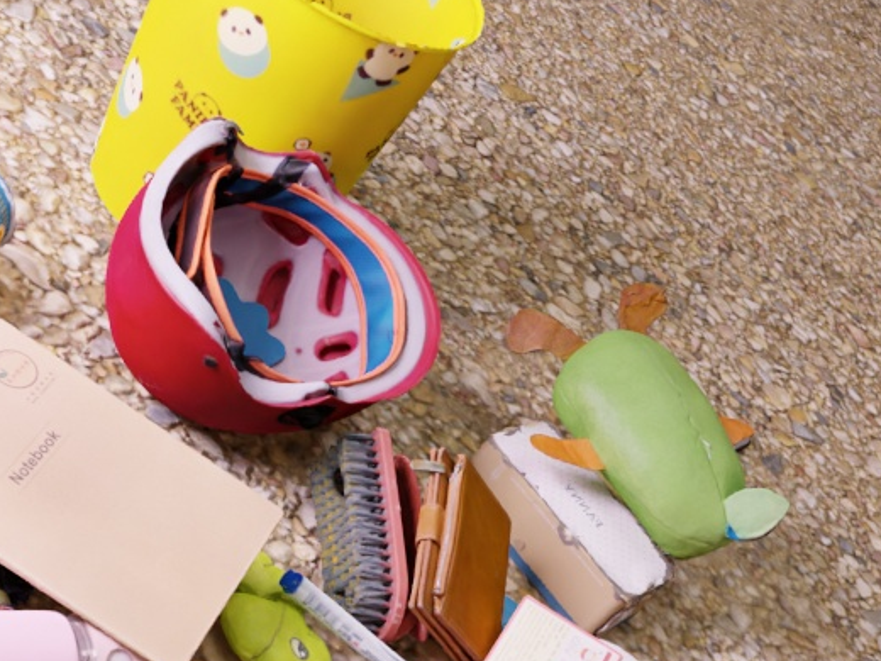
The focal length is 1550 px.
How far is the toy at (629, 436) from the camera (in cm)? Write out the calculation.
Edge pixels: (531, 309), (692, 558)
True size across the line of sight ≈ 22.8 cm
Apparent size = √((692 − 531)² + (558 − 309)²) = 297 px
Depth = focal length × true size ÷ apparent size = 1550 × 22.8 ÷ 297 = 119.0 cm
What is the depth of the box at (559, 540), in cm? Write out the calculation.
Edge pixels: (489, 437), (630, 609)
True size across the line of sight ≈ 16.9 cm
Apparent size = √((630 − 489)² + (609 − 437)²) = 222 px
Depth = focal length × true size ÷ apparent size = 1550 × 16.9 ÷ 222 = 118.0 cm
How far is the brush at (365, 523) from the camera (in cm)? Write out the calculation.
Edge pixels: (358, 432), (382, 640)
True size across the line of sight ≈ 14.1 cm
Apparent size = √((382 − 358)² + (640 − 432)²) = 209 px
Depth = focal length × true size ÷ apparent size = 1550 × 14.1 ÷ 209 = 104.6 cm
